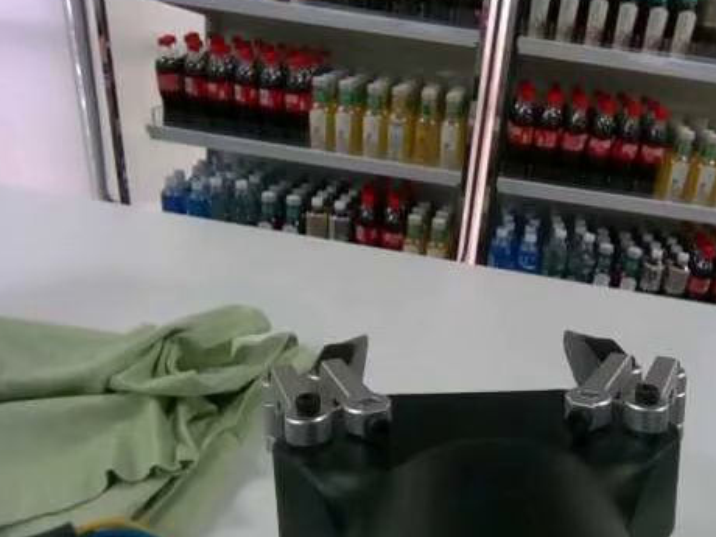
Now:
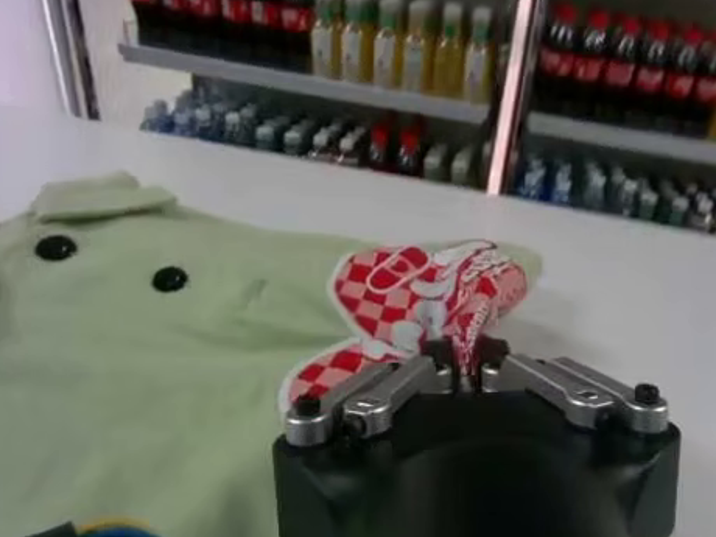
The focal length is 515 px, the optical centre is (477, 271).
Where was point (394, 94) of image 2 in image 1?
[381, 162]
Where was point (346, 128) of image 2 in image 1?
[340, 190]
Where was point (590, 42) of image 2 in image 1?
[548, 116]
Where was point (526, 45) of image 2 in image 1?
[492, 119]
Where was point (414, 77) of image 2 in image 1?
[398, 148]
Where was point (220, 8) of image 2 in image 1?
[233, 94]
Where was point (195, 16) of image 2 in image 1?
[212, 101]
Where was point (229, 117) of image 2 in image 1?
[239, 183]
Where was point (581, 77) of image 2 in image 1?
[540, 145]
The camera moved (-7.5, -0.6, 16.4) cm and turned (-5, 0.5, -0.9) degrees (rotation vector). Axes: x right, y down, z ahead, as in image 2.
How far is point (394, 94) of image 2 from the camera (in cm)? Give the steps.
Same point in image 1: (381, 162)
Lens distortion: small
Corrected for the turn = (381, 162) rotated by (5, -0.5, 0.9) degrees = (376, 112)
Disparity in x = 376 - 394 = -18 px
Pixels from centre = 376 - 477 = -101 px
Depth = (focal length × move right - pixels from centre × move ahead) / disparity = (515 × (-7.5) - (-101) × 16.4) / (-18) = (-3862.5 - (-1656.4)) / (-18) = -2206.1 / (-18) = 122.6 cm
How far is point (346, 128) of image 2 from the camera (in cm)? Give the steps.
Same point in image 1: (340, 190)
Lens distortion: small
Corrected for the turn = (340, 190) rotated by (5, -0.5, 0.9) degrees = (334, 141)
Disparity in y = 141 - 128 = 13 px
Pixels from centre = 141 - 271 = -130 px
Depth = (focal length × move down - pixels from centre × move ahead) / disparity = (515 × (-0.6) - (-130) × 16.4) / 13 = (-309 - (-2132)) / 13 = 1823 / 13 = 140.2 cm
